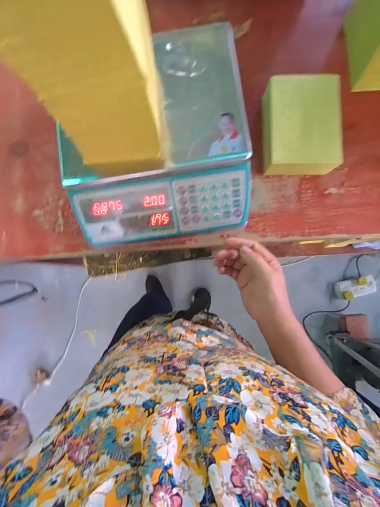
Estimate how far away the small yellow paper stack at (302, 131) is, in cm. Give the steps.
Endpoints: (305, 74), (305, 175)
Physical size ≈ 18.7 cm
Apparent size = 175 - 74 = 101 px
Focal length ≈ 230 px
Distance from the camera = focal length · physical size / apparent size = 230 · 18.7 / 101 = 42.6 cm
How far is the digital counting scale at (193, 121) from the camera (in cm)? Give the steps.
Endpoints: (159, 32), (159, 239)
Physical size ≈ 35.8 cm
Apparent size = 239 - 32 = 207 px
Distance from the camera = focal length · physical size / apparent size = 230 · 35.8 / 207 = 39.8 cm
